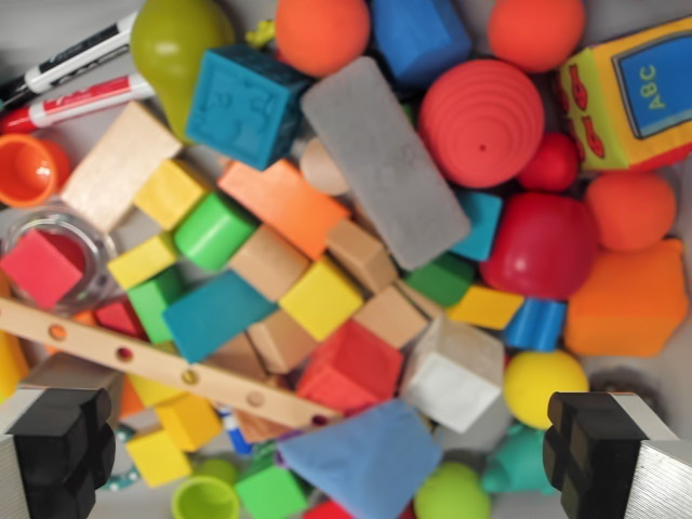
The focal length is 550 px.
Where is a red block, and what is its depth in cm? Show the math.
Location: (351, 373)
Edges: (314, 352), (394, 392)
Size in pixels = √((394 − 314)² + (392 − 352)²) = 89 px
Real size ≈ 6.9 cm
Depth = focal length × real size ÷ size in pixels = 550 × 6.9 ÷ 89 = 42.6 cm
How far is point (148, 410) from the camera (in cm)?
46.3
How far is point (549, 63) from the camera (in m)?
0.361
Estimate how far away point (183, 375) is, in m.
0.407
